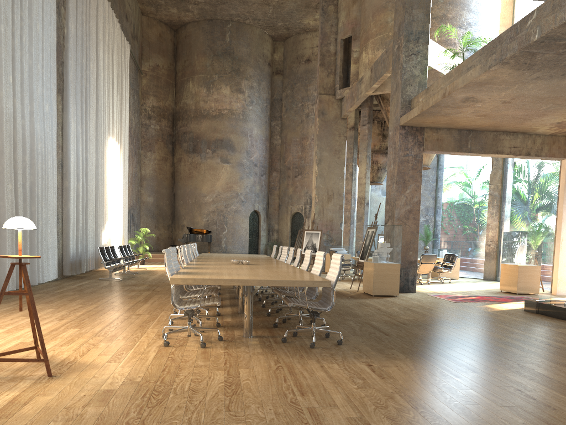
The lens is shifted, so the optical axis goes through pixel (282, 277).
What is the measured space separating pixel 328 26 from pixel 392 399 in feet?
56.7

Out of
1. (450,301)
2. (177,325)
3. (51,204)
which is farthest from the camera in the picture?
(51,204)

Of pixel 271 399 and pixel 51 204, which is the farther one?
pixel 51 204

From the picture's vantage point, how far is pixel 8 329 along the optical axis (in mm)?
5761

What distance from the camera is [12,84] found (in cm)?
888

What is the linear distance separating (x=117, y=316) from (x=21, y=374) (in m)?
2.95

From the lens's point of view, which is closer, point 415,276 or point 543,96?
point 543,96

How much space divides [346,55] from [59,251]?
13338 mm

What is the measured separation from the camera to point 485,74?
25.1ft

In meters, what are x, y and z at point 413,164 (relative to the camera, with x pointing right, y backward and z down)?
(3.03, -11.27, -2.65)

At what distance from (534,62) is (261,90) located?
1919cm

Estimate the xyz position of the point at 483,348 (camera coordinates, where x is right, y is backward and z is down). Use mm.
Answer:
(2271, -5505, 800)

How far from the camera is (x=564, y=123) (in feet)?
34.4

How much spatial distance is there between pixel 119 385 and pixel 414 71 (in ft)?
33.3

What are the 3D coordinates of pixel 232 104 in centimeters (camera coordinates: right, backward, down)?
(-244, -2370, -845)

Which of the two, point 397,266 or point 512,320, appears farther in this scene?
point 397,266

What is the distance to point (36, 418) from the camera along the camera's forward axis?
120 inches

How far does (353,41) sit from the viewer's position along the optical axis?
17.0 m

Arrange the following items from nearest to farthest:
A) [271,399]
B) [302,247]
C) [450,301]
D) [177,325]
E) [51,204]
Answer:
[271,399], [177,325], [450,301], [51,204], [302,247]

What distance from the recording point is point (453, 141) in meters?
11.3

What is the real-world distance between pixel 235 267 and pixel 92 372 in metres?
3.01

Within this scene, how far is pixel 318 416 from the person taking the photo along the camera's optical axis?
10.6ft

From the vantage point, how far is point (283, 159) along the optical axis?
2580 centimetres
